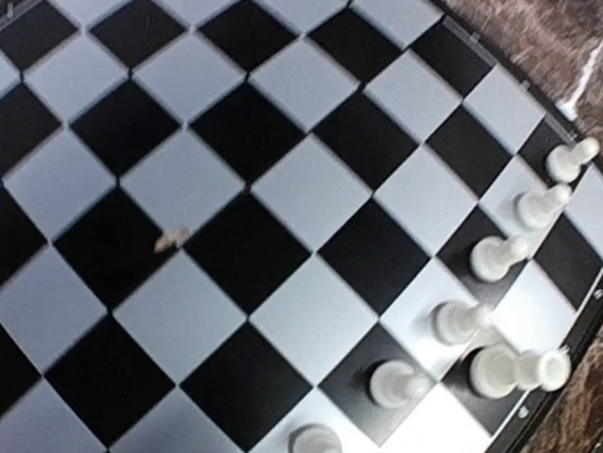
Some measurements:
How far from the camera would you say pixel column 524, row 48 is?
Around 0.242 metres.
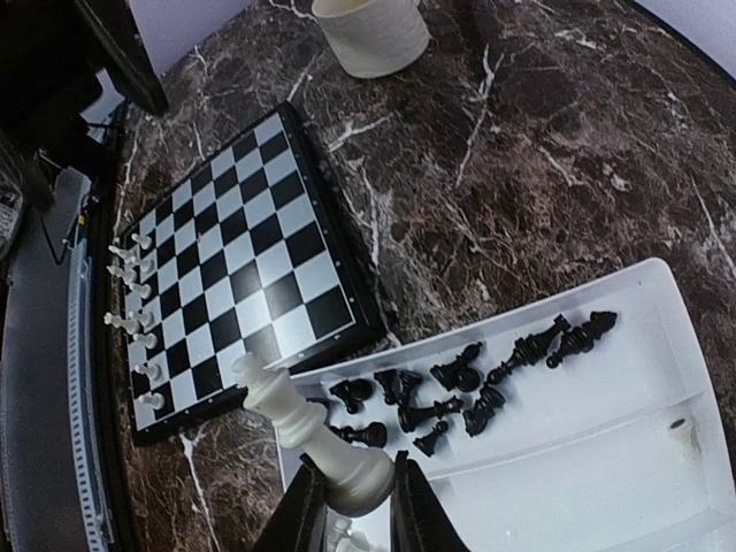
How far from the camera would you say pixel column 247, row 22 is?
Around 0.561 metres.
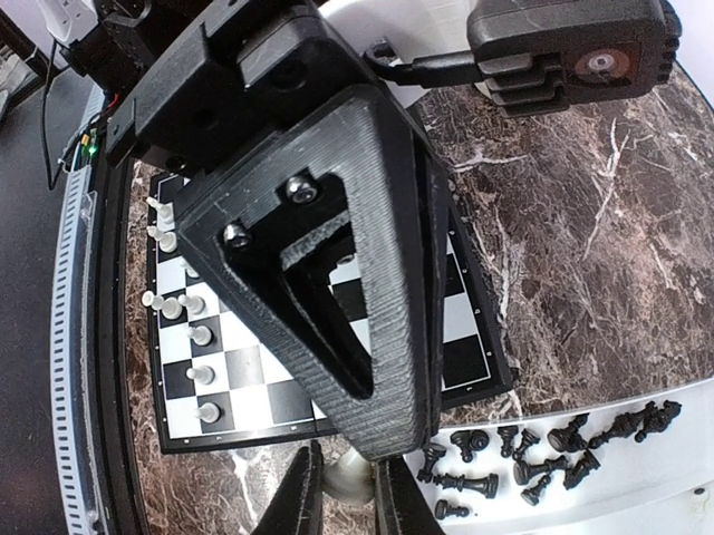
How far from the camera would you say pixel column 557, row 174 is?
Around 0.300 metres.
